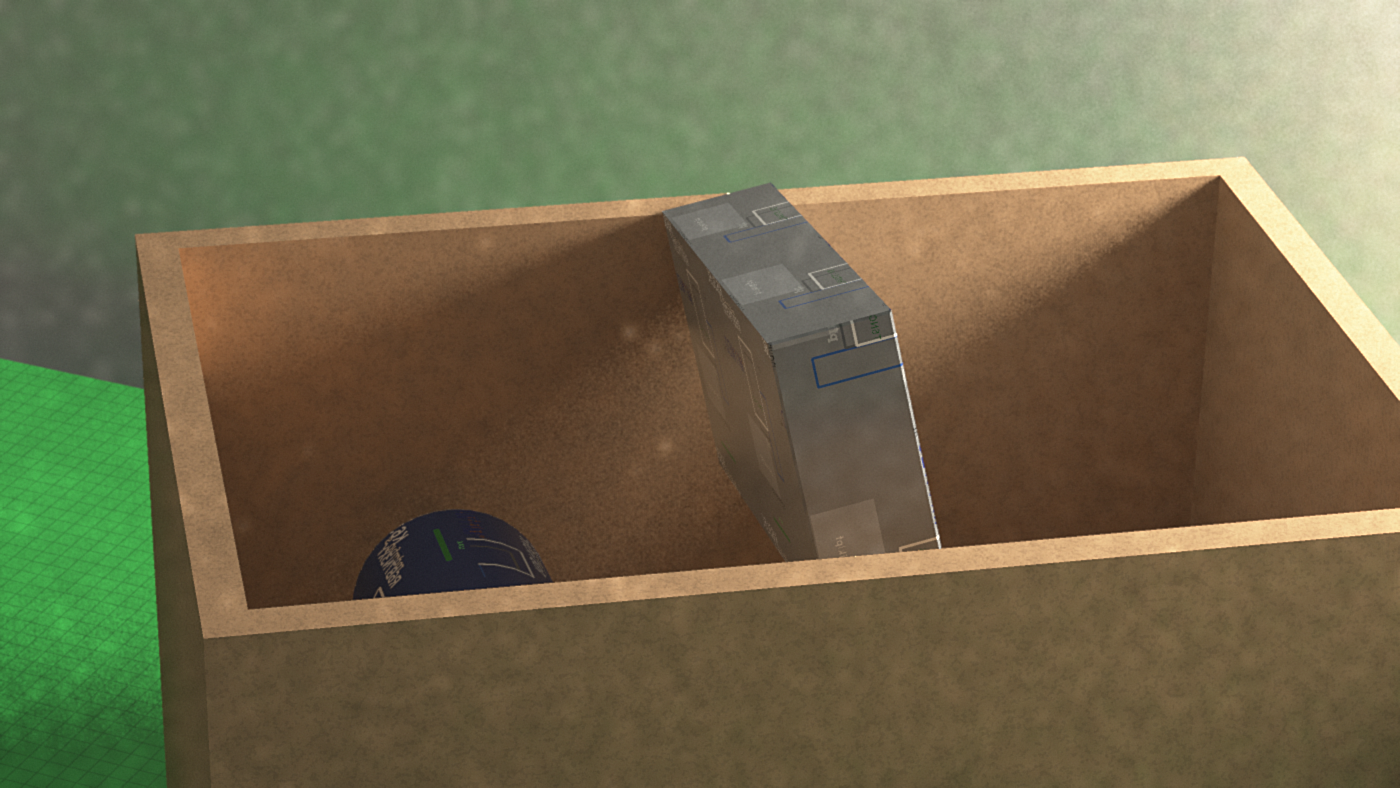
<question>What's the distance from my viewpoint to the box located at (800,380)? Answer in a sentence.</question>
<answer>It's roughly 1.10 m from the lens.</answer>
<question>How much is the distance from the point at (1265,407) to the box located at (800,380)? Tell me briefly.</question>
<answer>Somewhere around 0.23 m.</answer>
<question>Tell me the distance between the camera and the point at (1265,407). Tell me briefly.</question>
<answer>Close to 1.27 m.</answer>
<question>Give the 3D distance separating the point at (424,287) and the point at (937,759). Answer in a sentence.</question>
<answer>The distance is about 0.27 m.</answer>
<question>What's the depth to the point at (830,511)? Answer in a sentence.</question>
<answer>It's about 1.12 m away.</answer>
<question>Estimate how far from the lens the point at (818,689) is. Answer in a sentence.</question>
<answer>It's about 1.06 m away.</answer>
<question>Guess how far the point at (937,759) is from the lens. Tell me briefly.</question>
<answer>Roughly 1.08 m.</answer>
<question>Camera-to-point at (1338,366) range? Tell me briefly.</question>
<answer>About 1.20 m.</answer>
